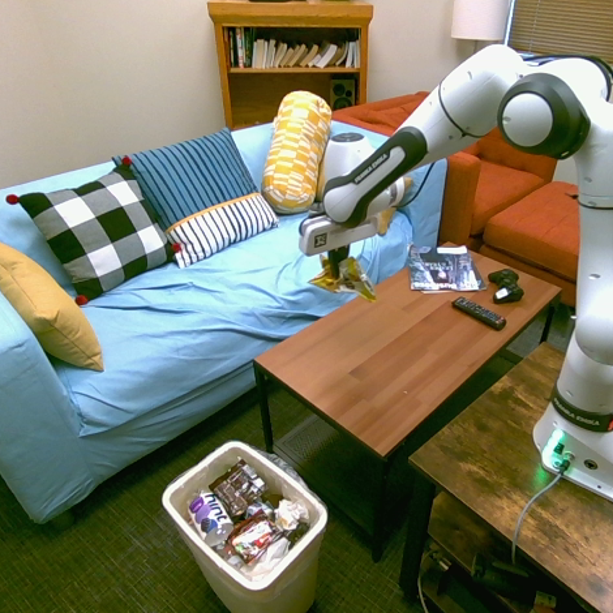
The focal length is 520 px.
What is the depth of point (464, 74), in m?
0.769
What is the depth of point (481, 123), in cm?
79.3
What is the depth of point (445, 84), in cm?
80.3
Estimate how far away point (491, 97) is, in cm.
75.7
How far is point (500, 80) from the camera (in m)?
0.739
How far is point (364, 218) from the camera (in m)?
0.948
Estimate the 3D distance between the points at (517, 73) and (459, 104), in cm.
9.0
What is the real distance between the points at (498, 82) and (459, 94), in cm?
6.1
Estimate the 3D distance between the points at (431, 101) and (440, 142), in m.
0.067
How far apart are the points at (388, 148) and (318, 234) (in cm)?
30.5
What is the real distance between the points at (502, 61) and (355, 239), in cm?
53.1
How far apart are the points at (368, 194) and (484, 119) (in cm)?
23.2
